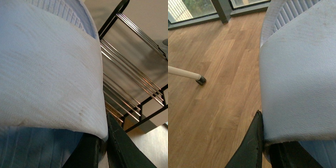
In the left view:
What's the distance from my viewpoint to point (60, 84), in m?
0.066m
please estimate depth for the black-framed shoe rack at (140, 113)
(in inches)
26.9in
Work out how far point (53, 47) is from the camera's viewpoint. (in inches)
2.9in
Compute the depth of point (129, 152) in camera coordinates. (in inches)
2.4in
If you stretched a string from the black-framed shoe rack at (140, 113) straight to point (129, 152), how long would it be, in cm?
68.5cm
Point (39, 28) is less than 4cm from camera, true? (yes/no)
no
